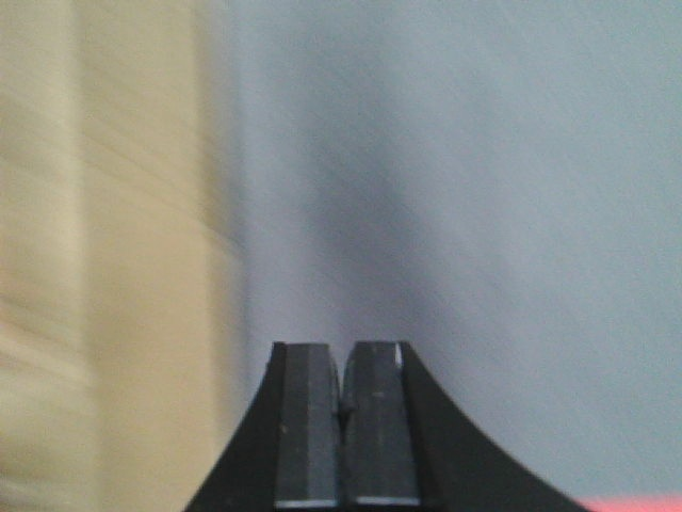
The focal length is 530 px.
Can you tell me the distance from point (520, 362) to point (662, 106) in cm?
16.4

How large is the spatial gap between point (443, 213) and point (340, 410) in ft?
0.765

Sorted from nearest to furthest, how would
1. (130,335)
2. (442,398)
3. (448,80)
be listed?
(442,398)
(130,335)
(448,80)

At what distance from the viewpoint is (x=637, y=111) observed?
30.0 cm

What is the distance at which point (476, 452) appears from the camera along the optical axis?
0.247ft

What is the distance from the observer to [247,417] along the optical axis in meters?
0.087

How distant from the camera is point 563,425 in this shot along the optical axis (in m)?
0.290

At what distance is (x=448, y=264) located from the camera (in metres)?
0.308

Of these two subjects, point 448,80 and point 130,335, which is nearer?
point 130,335

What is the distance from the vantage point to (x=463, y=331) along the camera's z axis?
30.2 centimetres

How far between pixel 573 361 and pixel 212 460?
0.674 feet

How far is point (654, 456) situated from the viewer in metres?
0.282

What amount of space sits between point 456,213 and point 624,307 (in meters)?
0.104

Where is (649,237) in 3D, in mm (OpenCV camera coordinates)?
(170, -1, 294)

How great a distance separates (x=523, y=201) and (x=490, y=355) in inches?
3.58

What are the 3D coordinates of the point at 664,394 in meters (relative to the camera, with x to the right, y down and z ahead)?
(0.173, 0.083, 0.285)

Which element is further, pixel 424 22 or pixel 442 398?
pixel 424 22

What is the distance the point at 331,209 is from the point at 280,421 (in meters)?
0.239

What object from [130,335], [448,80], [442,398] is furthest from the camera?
[448,80]

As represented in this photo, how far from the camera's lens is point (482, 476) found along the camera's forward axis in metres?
0.070

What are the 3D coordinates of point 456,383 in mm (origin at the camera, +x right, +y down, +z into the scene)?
(65, 81, 299)

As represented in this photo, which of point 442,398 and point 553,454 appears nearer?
point 442,398

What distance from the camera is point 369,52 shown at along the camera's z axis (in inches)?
12.82
